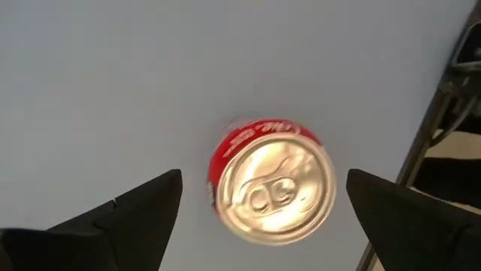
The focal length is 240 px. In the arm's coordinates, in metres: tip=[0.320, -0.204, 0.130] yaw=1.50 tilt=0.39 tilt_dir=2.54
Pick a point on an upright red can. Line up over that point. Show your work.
Upright red can: at (271, 181)
Spot straight below the gripper: (265, 179)
Gap right in the picture ≈ 0.002 m
Gap up in the picture ≈ 0.000 m
Picture right, in the arm's axes = (cos(yaw), sin(yaw)) = (cos(1.50), sin(1.50)) = (0.071, 0.997)
Picture up, in the arm's axes = (-sin(yaw), cos(yaw)) = (-0.997, 0.071)
Move = gap right × picture right + gap up × picture up = 0.002 × (0.071, 0.997) + 0.000 × (-0.997, 0.071) = (0.000, 0.002) m
Goal = tip + move = (0.320, -0.204) + (0.000, 0.002) = (0.320, -0.202) m
Distance to move = √(0.000² + 0.002²) = 0.002 m
Lined up to begin with (within 0.02 m)? 0.002 < 0.02, so yes
